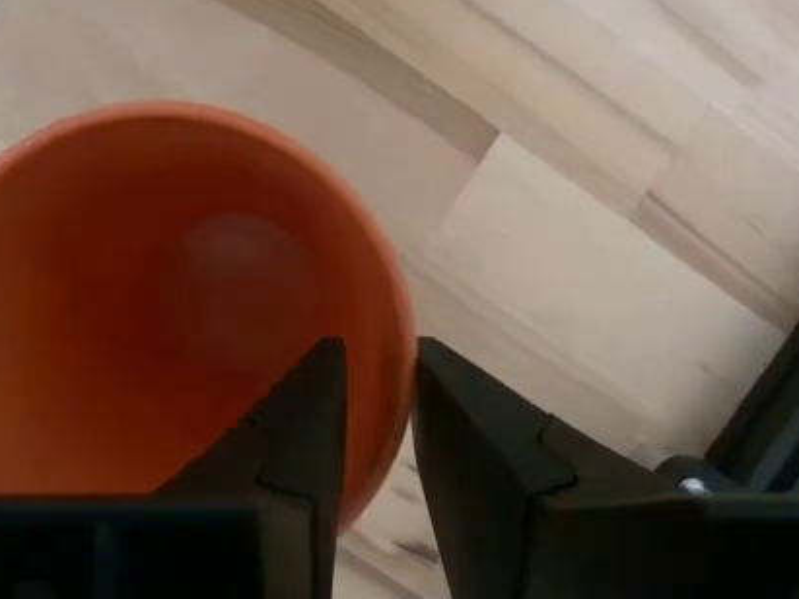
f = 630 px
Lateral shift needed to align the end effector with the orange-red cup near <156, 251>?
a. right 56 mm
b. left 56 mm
b
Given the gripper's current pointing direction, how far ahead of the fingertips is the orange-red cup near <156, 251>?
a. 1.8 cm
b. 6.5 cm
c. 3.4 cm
b
